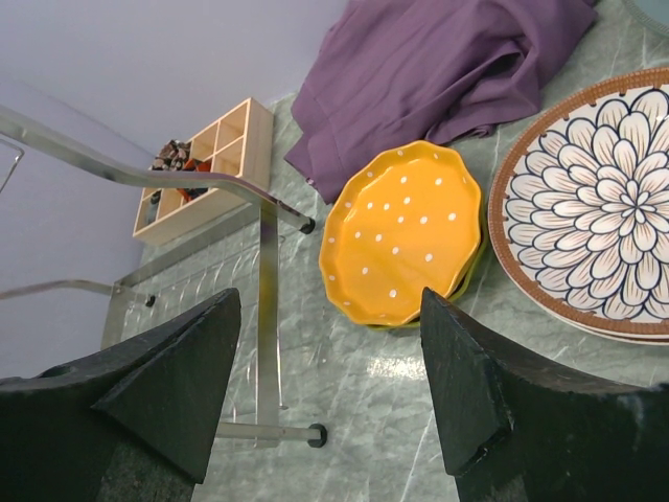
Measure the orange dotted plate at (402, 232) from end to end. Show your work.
Real size: about 19.2 cm
Edge pixels: (354, 321), (448, 148)
Size in pixels = sqrt((448 - 354)^2 + (321 - 148)^2) = 197 px
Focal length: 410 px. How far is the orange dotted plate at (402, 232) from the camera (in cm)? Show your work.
Distance from the camera = focal length * real size / size in pixels = 410 * 19.2 / 197 = 40.0 cm
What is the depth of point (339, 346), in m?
0.455
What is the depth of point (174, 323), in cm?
10.9
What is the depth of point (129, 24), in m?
0.616
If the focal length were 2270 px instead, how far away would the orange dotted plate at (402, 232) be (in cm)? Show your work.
Distance from the camera = focal length * real size / size in pixels = 2270 * 19.2 / 197 = 221.2 cm
